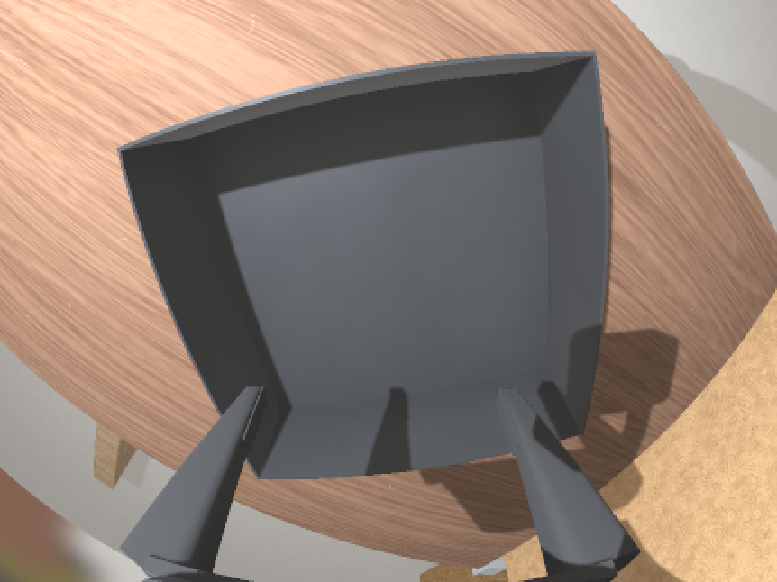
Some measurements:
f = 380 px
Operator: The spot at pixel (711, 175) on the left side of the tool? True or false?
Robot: false
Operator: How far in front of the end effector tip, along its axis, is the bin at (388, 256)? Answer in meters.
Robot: 0.133
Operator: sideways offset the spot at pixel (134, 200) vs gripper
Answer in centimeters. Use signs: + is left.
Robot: 13.2
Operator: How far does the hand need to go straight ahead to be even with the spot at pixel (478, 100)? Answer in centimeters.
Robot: 13.6
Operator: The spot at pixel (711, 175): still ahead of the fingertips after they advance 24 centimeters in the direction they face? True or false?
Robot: false
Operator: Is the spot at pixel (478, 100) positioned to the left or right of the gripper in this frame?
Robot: right
